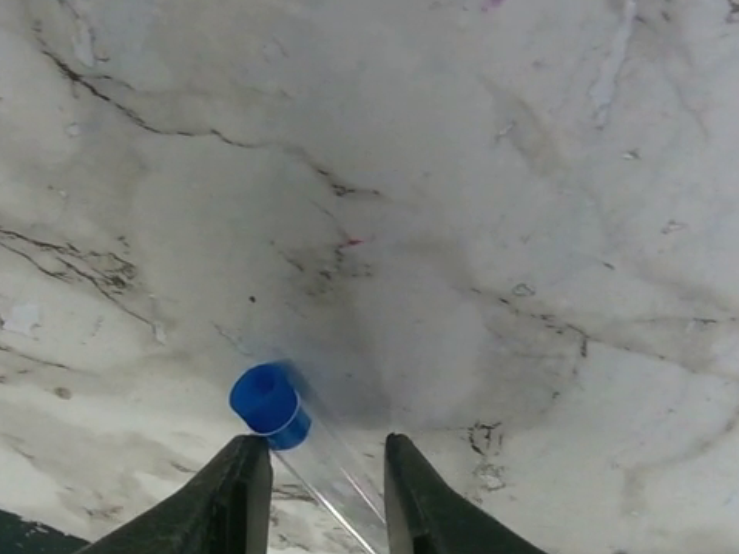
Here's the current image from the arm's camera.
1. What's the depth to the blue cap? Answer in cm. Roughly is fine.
14 centimetres
